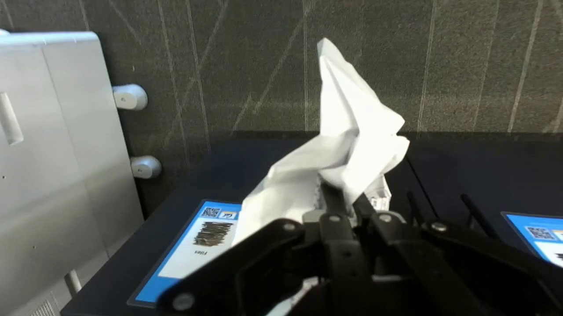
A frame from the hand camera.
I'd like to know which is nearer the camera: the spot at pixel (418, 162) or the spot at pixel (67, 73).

the spot at pixel (418, 162)

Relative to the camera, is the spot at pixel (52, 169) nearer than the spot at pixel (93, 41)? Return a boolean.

true

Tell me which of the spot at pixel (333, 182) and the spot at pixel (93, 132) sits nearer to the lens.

the spot at pixel (333, 182)

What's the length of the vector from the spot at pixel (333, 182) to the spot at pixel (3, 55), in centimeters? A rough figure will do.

around 80 cm

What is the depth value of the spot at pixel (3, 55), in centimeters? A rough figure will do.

around 65 cm

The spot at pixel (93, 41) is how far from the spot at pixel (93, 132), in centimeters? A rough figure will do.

around 26 cm

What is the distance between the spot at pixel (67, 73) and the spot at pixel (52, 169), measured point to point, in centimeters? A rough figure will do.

around 24 cm

